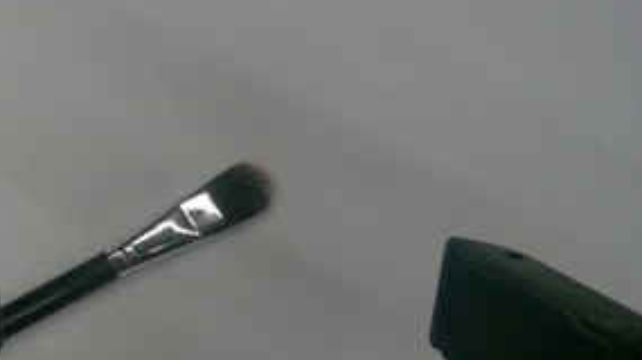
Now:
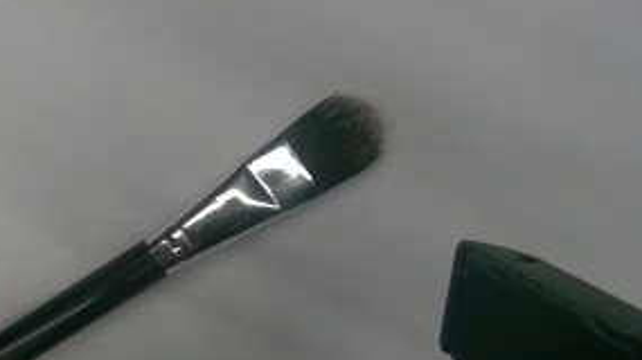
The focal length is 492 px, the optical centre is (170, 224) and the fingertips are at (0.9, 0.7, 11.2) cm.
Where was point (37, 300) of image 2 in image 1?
[15, 293]
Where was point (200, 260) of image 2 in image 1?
[145, 267]
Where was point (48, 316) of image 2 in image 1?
[22, 306]
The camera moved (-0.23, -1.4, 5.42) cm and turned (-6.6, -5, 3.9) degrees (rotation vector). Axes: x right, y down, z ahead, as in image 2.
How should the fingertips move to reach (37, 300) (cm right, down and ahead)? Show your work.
Same point in image 1: (15, 293)
Lens distortion: small
Corrected for the turn = (15, 293) rotated by (6.6, 5, -3.9) degrees = (65, 244)
Parallax in y = 244 − 300 = -56 px
Pixels from centre = 244 − 224 = 20 px
Depth = (focal length × move down − pixels from centre × move ahead) ÷ parallax = (492 × (-1.4) − 20 × 5.42) ÷ (-56) = (-688.8 − 108.4) ÷ (-56) = -797.2 ÷ (-56) = 14.2 cm
Right of the camera = (x − centre x) × depth ÷ focal length = (37 − 170) × 14.2 ÷ 492 = -3.8 cm
Down from the camera = (y − centre y) × depth ÷ focal length = (300 − 224) × 14.2 ÷ 492 = 2.2 cm
From the fingertips = (right, down, depth) − fingertips = (-3.8, 2.2, 14.2) − (0.9, 0.7, 11.2) = (-4.7, 1.5, 3.0) cm
Would closing now pinch that exact spot? no
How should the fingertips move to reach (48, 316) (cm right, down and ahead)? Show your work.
Same point in image 1: (22, 306)
Lens distortion: small
Corrected for the turn = (22, 306) rotated by (6.6, 5, -3.9) degrees = (73, 256)
Parallax in y = 256 − 316 = -60 px
Pixels from centre = 256 − 224 = 32 px
Depth = (focal length × move down − pixels from centre × move ahead) ÷ parallax = (492 × (-1.4) − 32 × 5.42) ÷ (-60) = (-688.8 − 173.44) ÷ (-60) = -862.24 ÷ (-60) = 14.4 cm
Right of the camera = (x − centre x) × depth ÷ focal length = (48 − 170) × 14.4 ÷ 492 = -3.6 cm
Down from the camera = (y − centre y) × depth ÷ focal length = (316 − 224) × 14.4 ÷ 492 = 2.7 cm
From the fingertips = (right, down, depth) − fingertips = (-3.6, 2.7, 14.4) − (0.9, 0.7, 11.2) = (-4.5, 2.0, 3.2) cm
Would closing now pinch that exact spot? no
